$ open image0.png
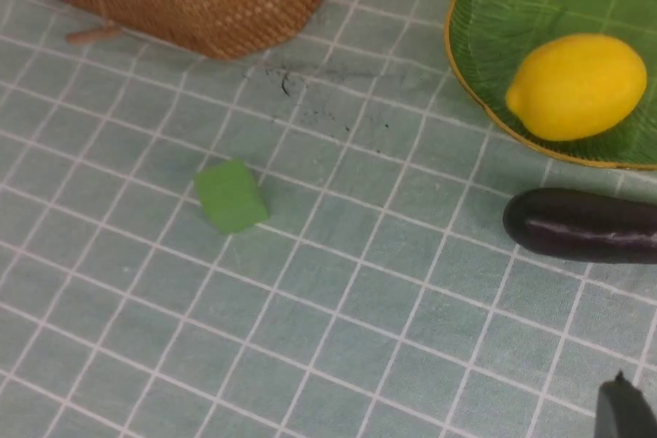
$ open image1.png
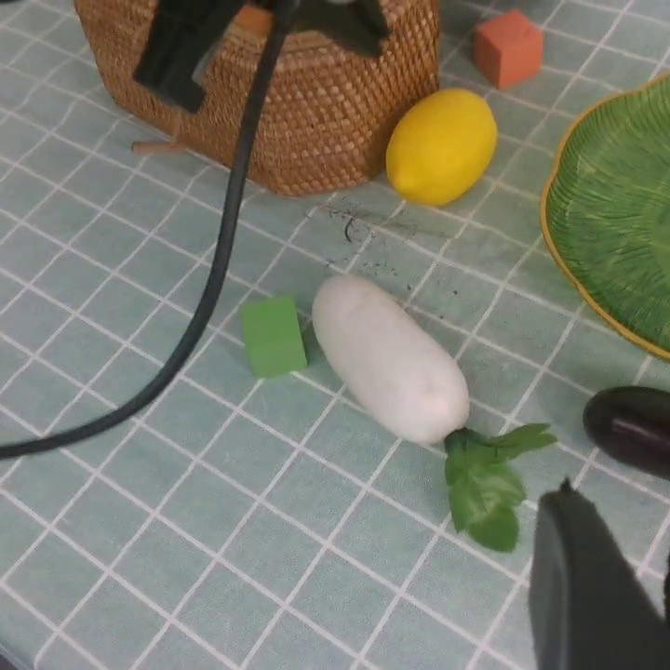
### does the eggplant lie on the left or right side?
right

